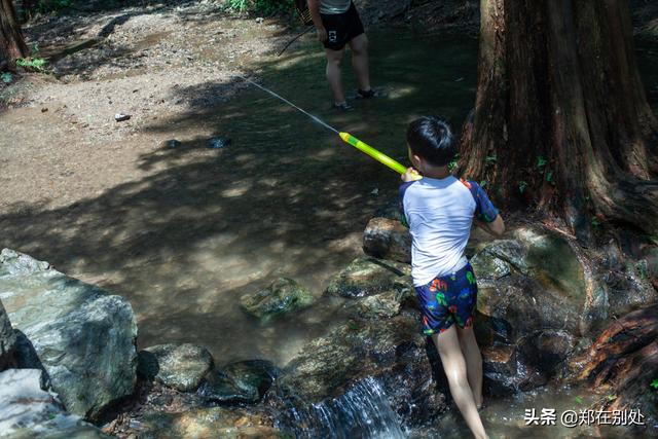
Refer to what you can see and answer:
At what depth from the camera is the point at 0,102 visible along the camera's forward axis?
9.88m

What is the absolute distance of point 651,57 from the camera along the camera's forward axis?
8.39 metres

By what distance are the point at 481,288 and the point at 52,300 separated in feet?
8.29

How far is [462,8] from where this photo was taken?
437 inches

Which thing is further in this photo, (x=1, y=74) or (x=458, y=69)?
(x=1, y=74)

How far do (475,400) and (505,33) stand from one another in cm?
238

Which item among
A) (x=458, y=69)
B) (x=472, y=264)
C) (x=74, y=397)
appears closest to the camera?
(x=74, y=397)

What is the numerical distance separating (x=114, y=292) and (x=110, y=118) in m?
4.22

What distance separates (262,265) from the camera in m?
5.38

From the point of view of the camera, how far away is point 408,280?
495 centimetres

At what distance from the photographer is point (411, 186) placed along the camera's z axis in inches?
143

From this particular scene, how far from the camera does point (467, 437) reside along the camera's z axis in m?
3.97

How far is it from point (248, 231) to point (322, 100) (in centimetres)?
309

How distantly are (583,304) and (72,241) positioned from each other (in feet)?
12.7

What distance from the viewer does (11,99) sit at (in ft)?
32.7

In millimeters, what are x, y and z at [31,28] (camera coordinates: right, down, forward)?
(-6044, -3883, 15398)

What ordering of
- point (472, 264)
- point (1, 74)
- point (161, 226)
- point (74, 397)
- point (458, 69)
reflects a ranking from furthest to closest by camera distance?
1. point (1, 74)
2. point (458, 69)
3. point (161, 226)
4. point (472, 264)
5. point (74, 397)

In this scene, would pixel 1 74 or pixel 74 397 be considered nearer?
pixel 74 397

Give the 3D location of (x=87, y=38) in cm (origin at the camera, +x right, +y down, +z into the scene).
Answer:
(-438, -329, 1377)

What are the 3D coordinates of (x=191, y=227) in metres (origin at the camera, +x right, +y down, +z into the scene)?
(-1.09, 0.07, 6.04)

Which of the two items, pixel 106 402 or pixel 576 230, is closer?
pixel 106 402

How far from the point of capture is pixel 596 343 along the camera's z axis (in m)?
4.43

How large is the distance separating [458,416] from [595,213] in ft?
5.72
